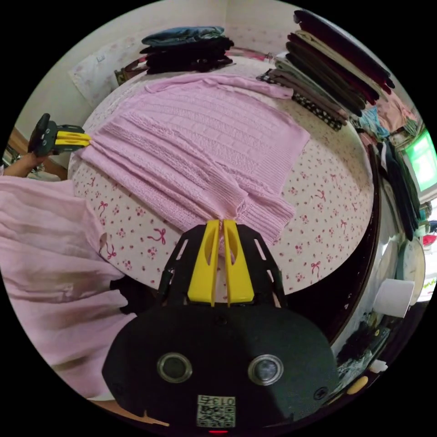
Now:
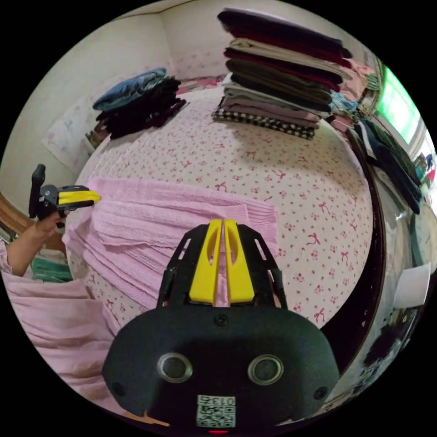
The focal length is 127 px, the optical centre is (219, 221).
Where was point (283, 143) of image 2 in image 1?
[313, 121]
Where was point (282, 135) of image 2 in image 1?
[312, 116]
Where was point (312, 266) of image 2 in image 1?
[317, 215]
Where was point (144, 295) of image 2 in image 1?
[151, 189]
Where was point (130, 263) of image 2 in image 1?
[148, 157]
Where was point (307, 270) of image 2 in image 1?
[312, 215]
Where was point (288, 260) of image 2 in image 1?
[298, 199]
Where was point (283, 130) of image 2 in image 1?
[315, 113]
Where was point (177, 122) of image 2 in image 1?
[221, 74]
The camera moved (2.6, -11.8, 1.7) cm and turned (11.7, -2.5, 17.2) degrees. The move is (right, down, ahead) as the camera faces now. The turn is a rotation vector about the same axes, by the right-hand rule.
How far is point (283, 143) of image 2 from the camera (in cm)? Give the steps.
Match in image 1: (313, 121)
Lens distortion: too large to triangulate
Depth ≈ 33.2 cm
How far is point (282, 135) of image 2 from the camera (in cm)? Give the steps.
Match in image 1: (312, 116)
Lens distortion: too large to triangulate
Depth ≈ 34.9 cm
